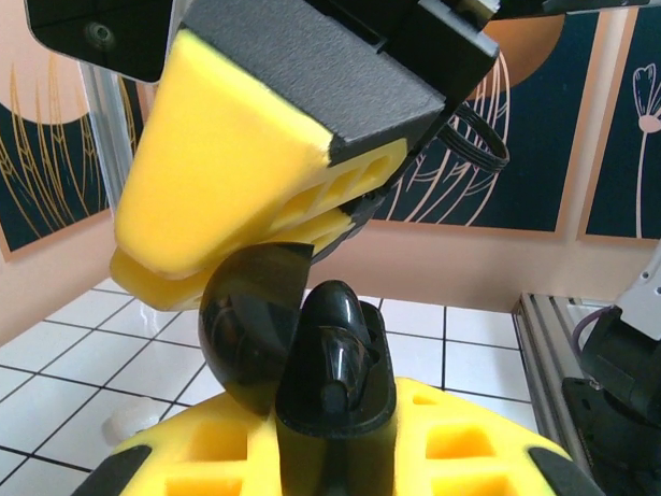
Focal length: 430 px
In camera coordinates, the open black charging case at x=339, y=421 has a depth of 65 mm.
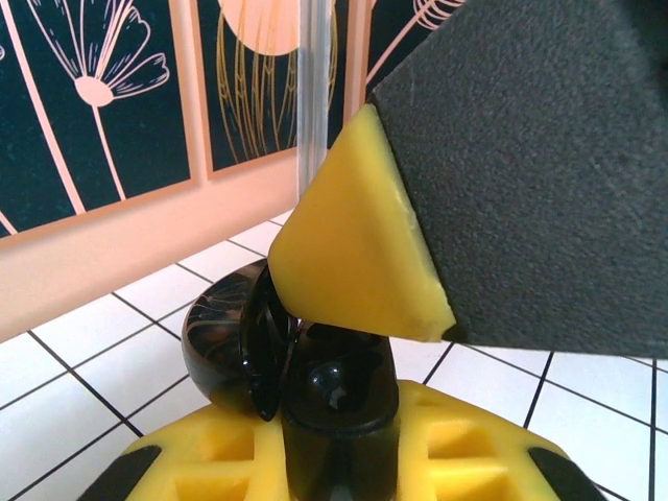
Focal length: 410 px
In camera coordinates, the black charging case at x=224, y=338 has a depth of 67 mm.
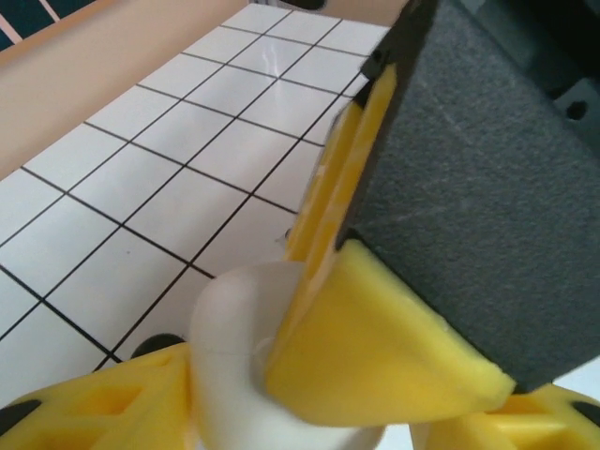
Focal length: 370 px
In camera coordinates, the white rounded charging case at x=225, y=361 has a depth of 72 mm.
